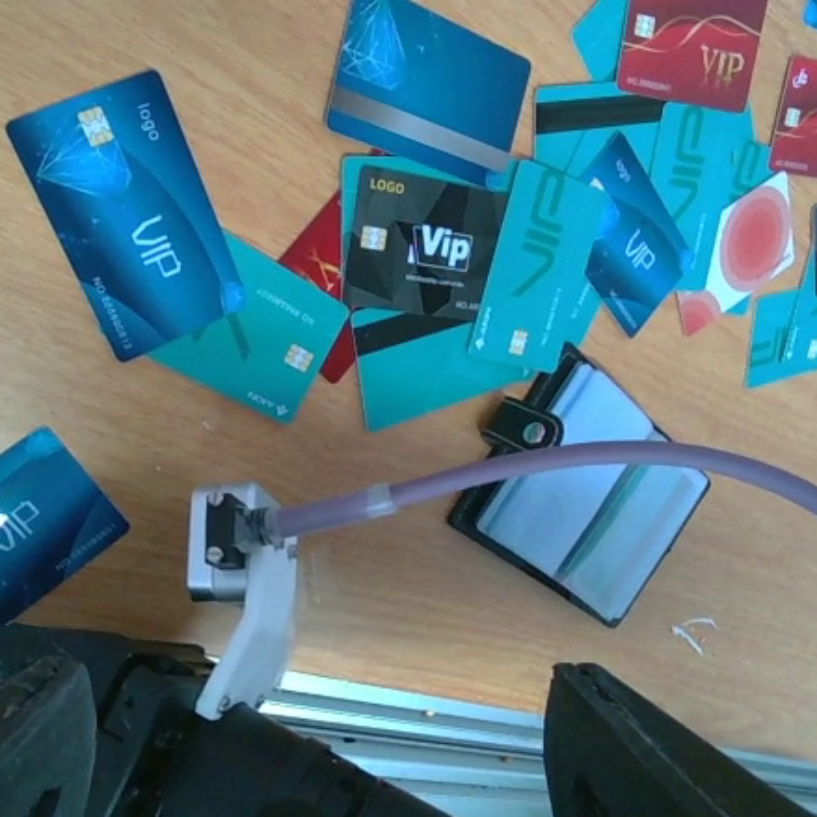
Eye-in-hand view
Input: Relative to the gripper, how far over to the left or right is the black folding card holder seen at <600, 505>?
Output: right by 144 millimeters
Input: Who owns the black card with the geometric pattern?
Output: I can't tell who owns it just from looking at it.
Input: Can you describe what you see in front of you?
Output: I see a wooden table scattered with blue, teal, red and black cards and an open card holder, with a purple tube and parts of a gripper in the foreground.
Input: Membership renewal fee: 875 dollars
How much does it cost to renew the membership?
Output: Renewing the membership costs 875 dollars.
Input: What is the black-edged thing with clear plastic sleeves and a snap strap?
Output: A card holder
